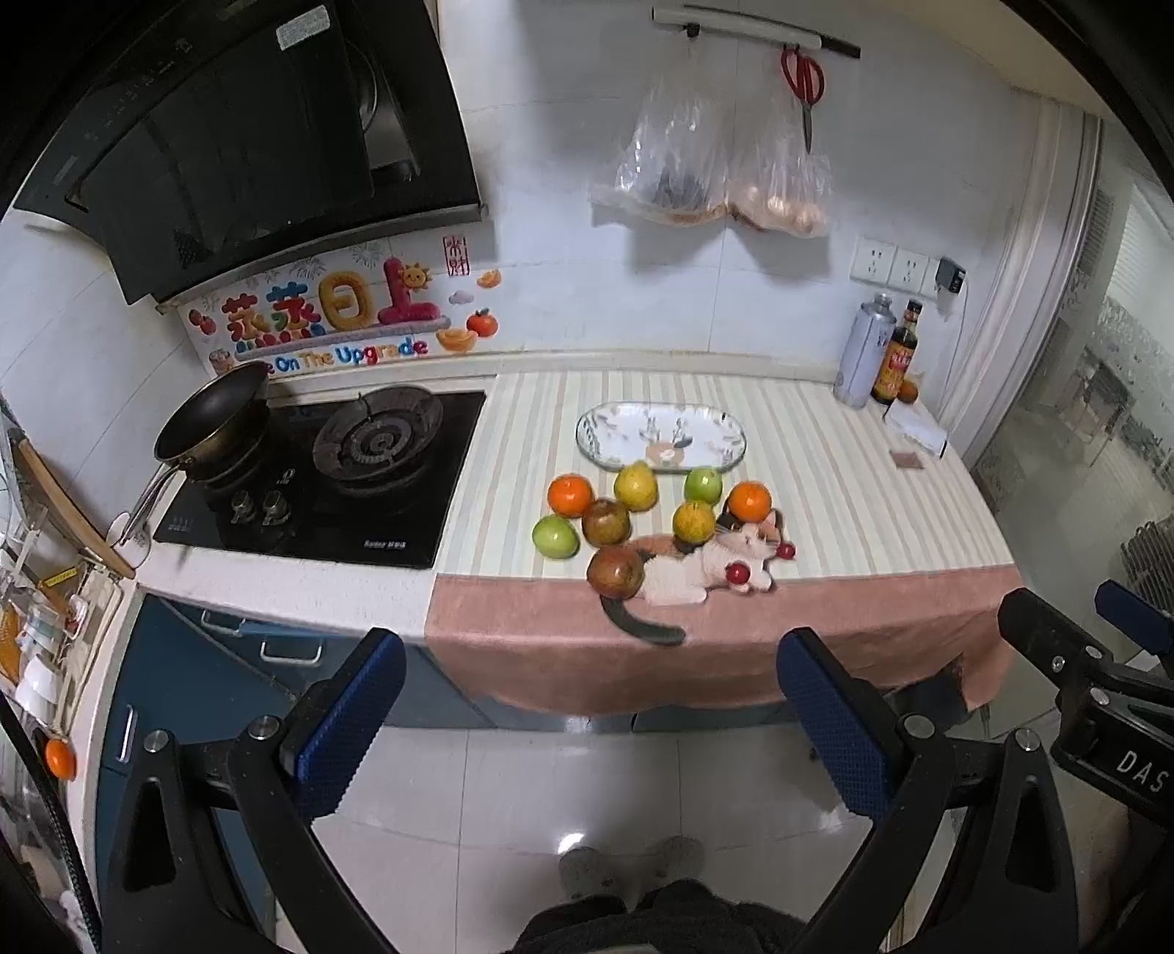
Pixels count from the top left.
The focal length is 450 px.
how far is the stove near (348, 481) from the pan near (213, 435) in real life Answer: Looks like 29.5 cm.
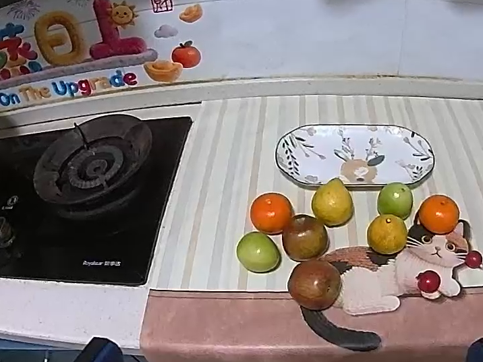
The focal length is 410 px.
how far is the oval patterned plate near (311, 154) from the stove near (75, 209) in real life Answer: Looks like 44.0 cm.
